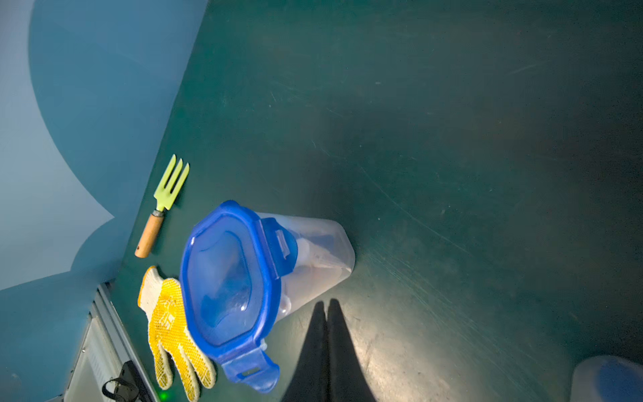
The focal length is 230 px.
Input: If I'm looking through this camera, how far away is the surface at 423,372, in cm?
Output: About 20.6 cm
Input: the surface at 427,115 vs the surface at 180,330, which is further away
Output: The surface at 180,330
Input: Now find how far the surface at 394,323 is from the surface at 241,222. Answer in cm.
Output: About 18.0 cm
